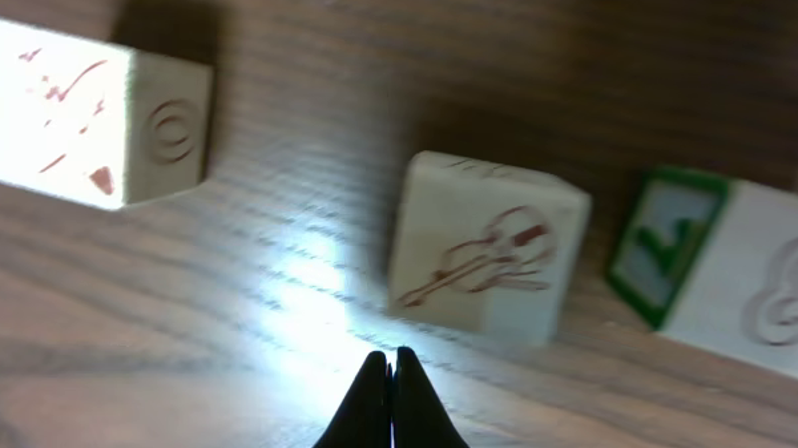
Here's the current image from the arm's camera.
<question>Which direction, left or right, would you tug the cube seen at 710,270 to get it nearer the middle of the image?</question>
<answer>left</answer>
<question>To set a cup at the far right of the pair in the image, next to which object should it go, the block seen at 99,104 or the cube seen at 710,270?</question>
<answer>the cube</answer>
